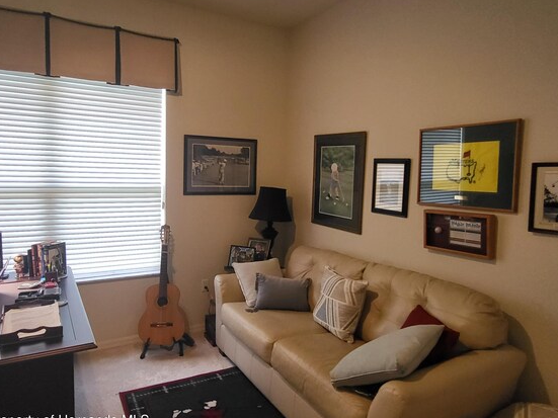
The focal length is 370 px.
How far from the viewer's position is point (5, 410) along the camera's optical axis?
5.04 feet

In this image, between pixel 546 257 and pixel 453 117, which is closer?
pixel 546 257

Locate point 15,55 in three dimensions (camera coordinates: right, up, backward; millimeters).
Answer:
(-1891, 1105, -2595)

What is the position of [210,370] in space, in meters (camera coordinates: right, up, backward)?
(-0.52, -1.22, -2.85)

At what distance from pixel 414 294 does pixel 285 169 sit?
204 centimetres

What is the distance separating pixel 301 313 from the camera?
2820mm

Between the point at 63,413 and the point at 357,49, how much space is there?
3.02 meters

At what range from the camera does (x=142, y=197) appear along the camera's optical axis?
10.9ft

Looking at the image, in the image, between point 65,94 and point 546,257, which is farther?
point 65,94

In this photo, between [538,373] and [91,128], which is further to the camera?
[91,128]

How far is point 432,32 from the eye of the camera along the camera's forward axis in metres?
2.44

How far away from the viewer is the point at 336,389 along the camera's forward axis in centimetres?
186

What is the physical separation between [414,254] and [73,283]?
2284mm

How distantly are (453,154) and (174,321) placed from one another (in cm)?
244

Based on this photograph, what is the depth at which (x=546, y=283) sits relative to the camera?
195 cm

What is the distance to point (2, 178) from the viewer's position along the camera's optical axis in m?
2.74

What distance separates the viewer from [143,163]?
3285 millimetres

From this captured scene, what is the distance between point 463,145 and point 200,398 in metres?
2.31

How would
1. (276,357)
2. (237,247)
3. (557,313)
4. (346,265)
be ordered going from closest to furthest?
(557,313) → (276,357) → (346,265) → (237,247)

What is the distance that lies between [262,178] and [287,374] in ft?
6.85

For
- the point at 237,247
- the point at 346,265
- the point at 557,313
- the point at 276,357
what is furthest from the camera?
the point at 237,247

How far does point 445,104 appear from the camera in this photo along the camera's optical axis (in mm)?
2384

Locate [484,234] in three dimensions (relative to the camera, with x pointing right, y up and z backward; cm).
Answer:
(117, -14, -218)
